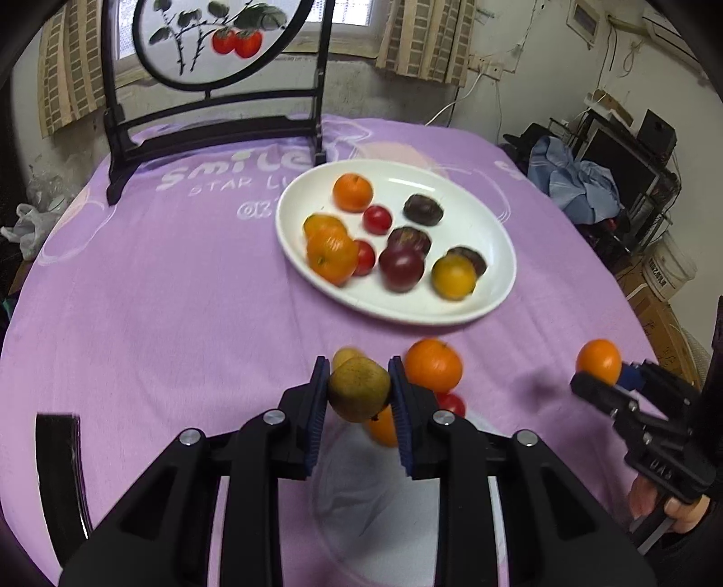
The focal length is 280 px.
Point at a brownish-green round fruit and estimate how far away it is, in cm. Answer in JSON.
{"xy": [359, 389], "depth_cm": 10.2}
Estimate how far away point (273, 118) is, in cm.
35.9
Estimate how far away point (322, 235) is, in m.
0.207
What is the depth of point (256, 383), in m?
0.185
